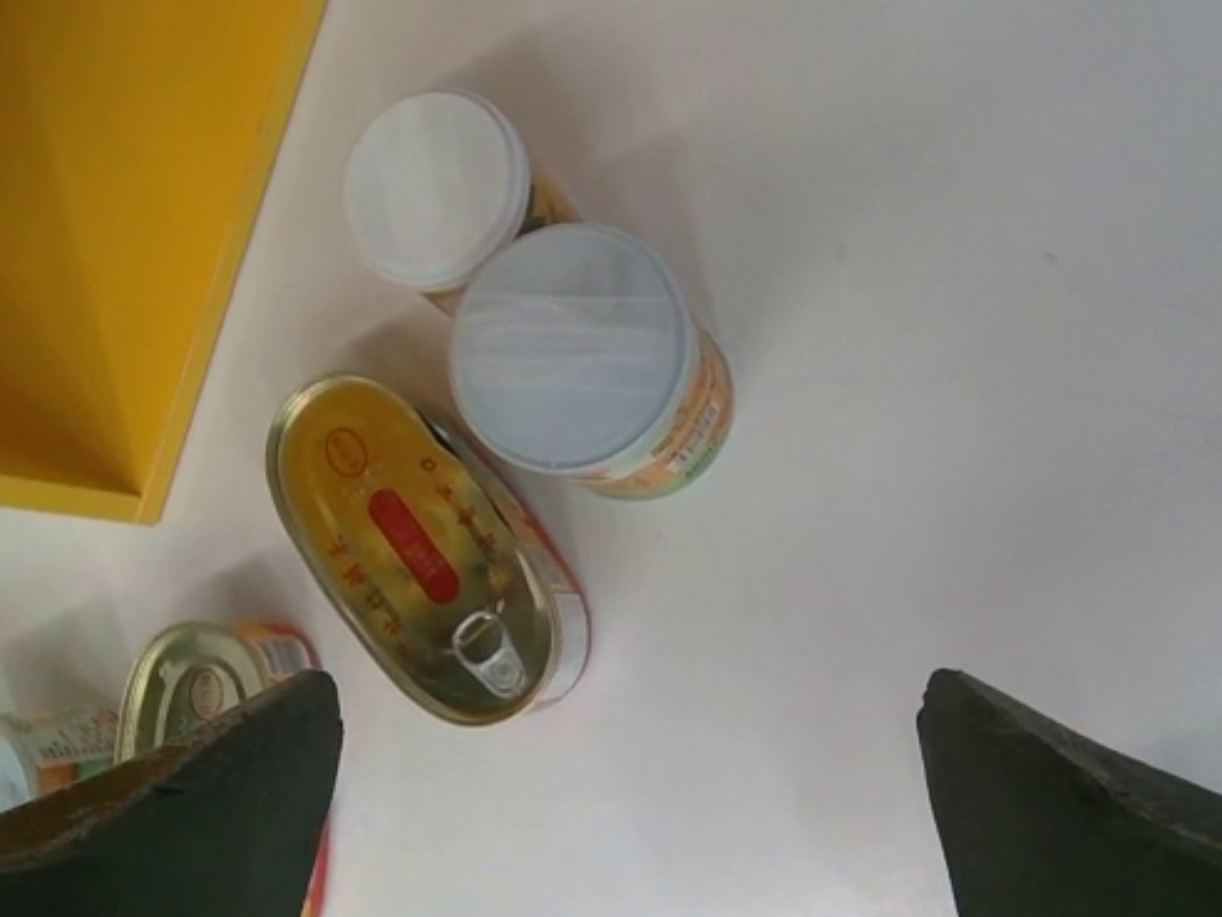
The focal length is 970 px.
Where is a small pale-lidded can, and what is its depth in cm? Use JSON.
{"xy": [589, 381], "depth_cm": 28.1}
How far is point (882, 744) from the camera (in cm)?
33.9
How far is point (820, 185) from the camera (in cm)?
35.2
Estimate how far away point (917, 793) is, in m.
0.336
